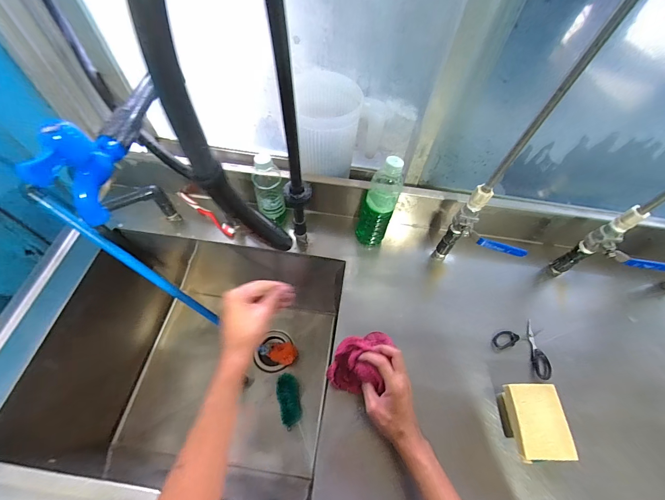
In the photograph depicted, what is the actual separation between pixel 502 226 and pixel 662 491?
49.1cm

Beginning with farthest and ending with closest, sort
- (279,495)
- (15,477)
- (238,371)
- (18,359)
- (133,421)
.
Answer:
(133,421), (279,495), (18,359), (15,477), (238,371)

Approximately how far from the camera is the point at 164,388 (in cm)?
83.9

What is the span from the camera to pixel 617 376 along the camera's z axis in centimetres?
57.5

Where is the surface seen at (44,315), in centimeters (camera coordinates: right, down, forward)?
(-53.0, 12.0, 55.3)

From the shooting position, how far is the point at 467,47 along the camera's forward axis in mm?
458

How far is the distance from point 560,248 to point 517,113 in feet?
1.012

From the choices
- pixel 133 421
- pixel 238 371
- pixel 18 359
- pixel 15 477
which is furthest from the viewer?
pixel 133 421

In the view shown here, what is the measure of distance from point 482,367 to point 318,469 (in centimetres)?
32.9

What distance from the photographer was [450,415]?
0.514m

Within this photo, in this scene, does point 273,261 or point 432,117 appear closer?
point 432,117

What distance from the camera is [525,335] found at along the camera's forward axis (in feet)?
1.862

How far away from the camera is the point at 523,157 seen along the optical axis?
0.611 m

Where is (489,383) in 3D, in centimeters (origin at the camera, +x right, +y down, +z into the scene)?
(27.8, 23.6, 53.0)

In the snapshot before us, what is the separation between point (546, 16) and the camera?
41.3 cm

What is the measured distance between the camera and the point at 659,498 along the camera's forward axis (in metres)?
0.459

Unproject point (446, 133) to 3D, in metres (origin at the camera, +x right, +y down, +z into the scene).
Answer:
(0.227, -0.233, 0.600)

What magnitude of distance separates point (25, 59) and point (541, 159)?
3.264 ft

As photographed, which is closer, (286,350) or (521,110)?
(521,110)

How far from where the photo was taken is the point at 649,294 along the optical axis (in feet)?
2.118

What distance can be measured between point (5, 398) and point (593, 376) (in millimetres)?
1051

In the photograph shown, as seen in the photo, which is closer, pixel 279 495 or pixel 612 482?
pixel 612 482

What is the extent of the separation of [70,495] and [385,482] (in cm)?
45.4
